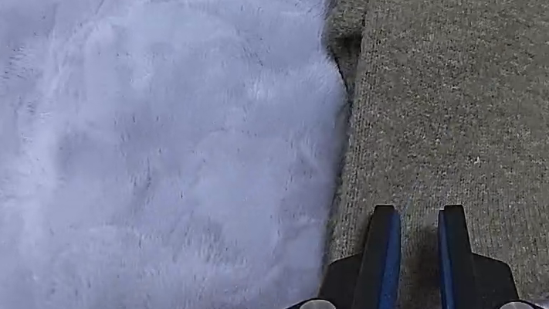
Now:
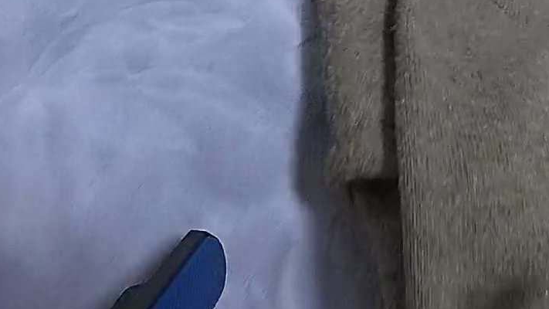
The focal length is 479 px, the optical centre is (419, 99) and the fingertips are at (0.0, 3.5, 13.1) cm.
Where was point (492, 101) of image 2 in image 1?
out of view
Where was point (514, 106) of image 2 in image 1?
out of view
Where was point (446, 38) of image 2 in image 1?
out of view
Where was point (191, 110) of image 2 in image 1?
[228, 6]
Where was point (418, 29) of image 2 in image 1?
out of view
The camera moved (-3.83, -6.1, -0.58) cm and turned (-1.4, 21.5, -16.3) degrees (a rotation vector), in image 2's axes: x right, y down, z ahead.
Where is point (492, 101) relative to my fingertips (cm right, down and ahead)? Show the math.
Same point in image 1: out of view, so can't triangulate
Depth by eye ≈ 18.6 cm
Right of the camera = (x - centre x) · depth / focal length = (492 - 419) · 18.6 / 479 = 2.8 cm
Down from the camera = (y - centre y) · depth / focal length = (101 - 99) · 18.6 / 479 = 0.1 cm
Offset = (right, down, depth) - fingertips = (2.8, 0.1, 18.6) - (0.0, 3.5, 13.1) = (2.8, -3.4, 5.5) cm
If I closed now, would that point be between the fingertips? no
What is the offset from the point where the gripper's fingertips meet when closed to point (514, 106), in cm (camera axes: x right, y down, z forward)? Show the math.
Same point in image 1: out of view, so can't triangulate
Depth by eye ≈ 19.2 cm
Right of the camera = (x - centre x) · depth / focal length = (514 - 419) · 19.2 / 479 = 3.8 cm
Down from the camera = (y - centre y) · depth / focal length = (106 - 99) · 19.2 / 479 = 0.3 cm
Offset = (right, down, depth) - fingertips = (3.8, 0.3, 19.2) - (0.0, 3.5, 13.1) = (3.8, -3.2, 6.1) cm
If I closed now, would that point be between the fingertips? no
